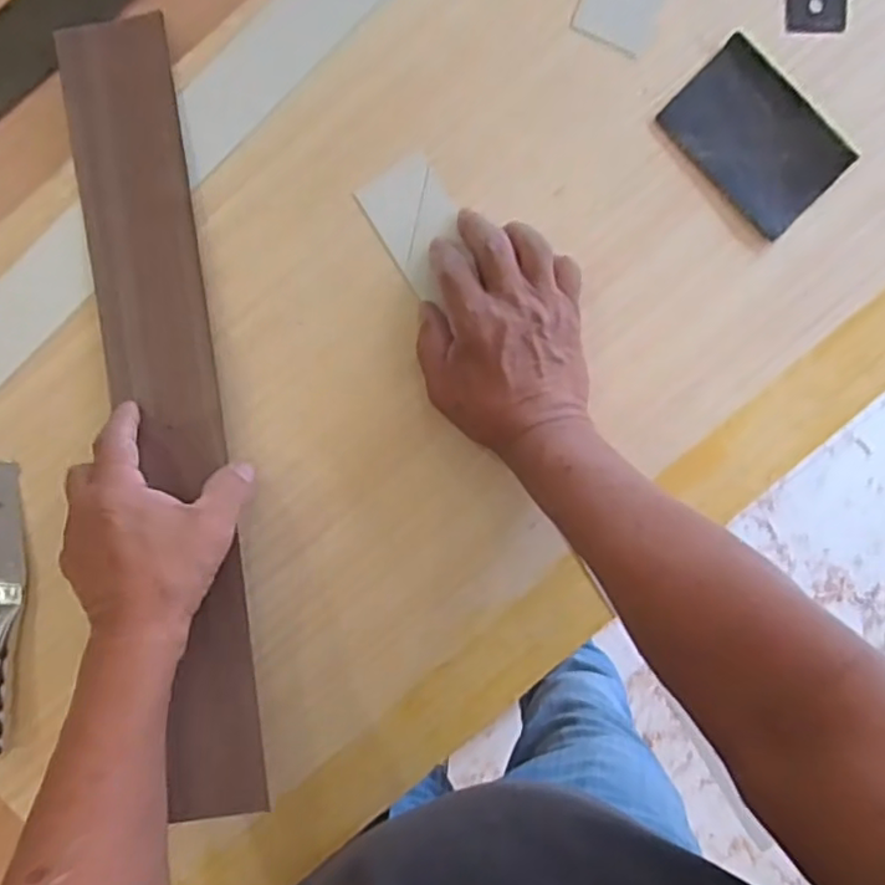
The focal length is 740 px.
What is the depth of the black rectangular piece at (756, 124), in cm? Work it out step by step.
Opposite edges: (692, 77), (816, 201)
Physical span ≈ 11.7 cm
Span in pixels = √((816 − 692)² + (201 − 77)²) = 175 px
Distance from the camera = focal length × physical span ÷ span in pixels = 740 × 11.7 ÷ 175 = 49.5 cm
